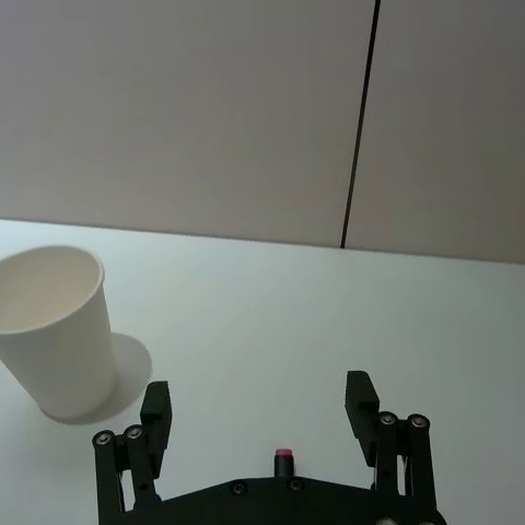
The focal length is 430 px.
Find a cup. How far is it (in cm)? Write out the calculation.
Pixel: (37, 306)
Edge pixels: (4, 259), (115, 385)
Span in pixels = √((115 − 4)² + (385 − 259)²) = 168 px
Physical span ≈ 12.3 cm
Distance from the camera = focal length × physical span / span in pixels = 430 × 12.3 / 168 = 31.5 cm
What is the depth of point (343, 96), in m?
0.382
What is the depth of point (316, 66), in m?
0.370
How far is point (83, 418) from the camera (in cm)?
32.2
